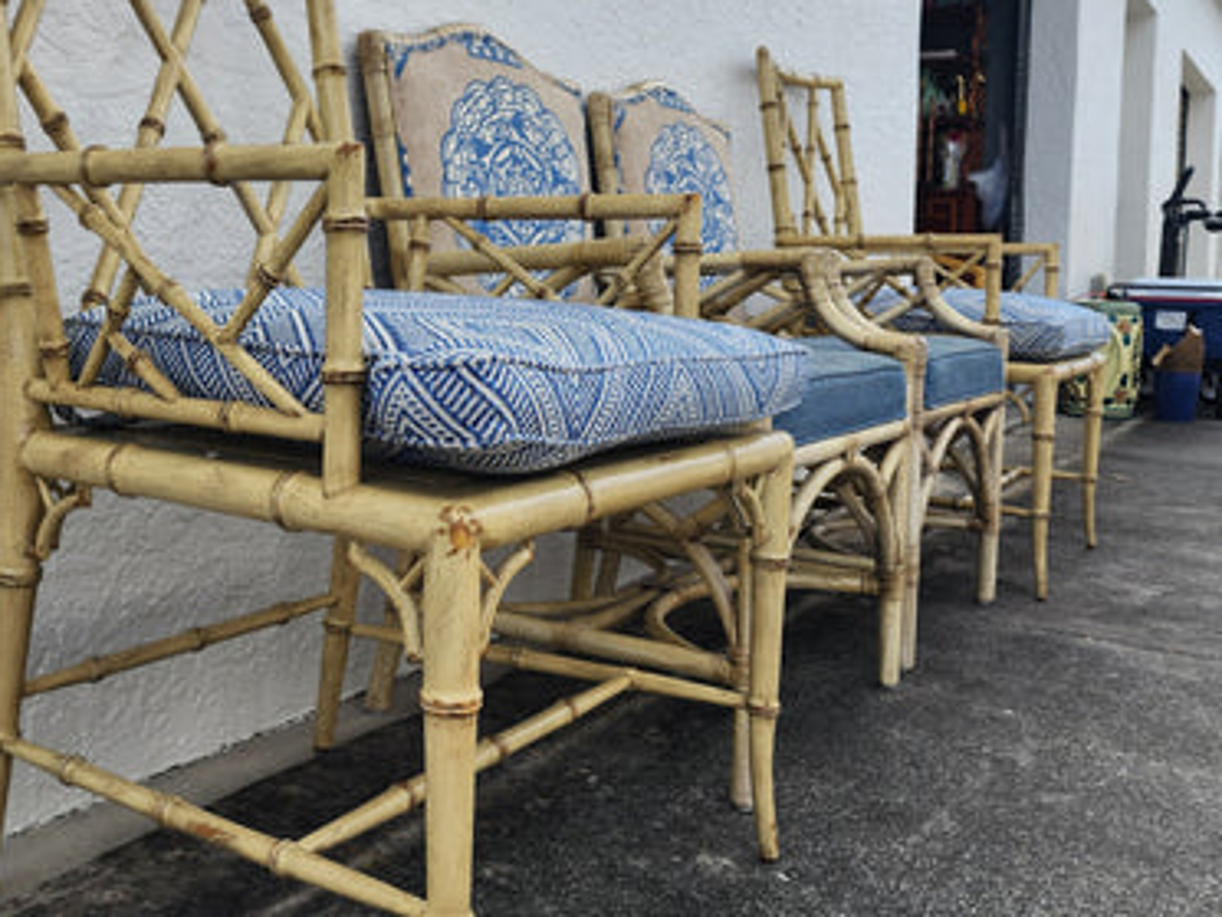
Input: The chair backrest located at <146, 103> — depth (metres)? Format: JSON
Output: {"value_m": 1.22}
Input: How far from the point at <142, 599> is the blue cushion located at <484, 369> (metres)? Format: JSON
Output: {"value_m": 0.54}
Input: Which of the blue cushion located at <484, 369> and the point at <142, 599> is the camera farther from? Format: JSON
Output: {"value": "point at <142, 599>"}
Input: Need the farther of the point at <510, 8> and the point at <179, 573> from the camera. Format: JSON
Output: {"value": "point at <510, 8>"}
